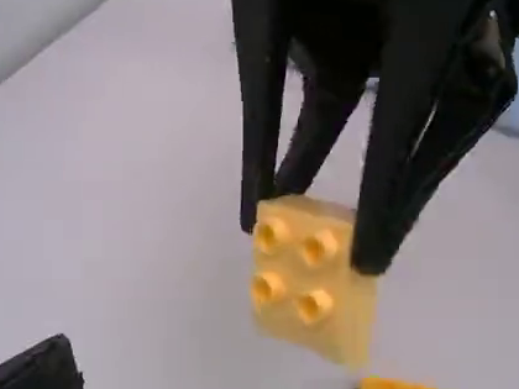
Q: Would the gripper still be short of the studded yellow block after advancing 8 cm in the direction it points? Yes or no?
A: No.
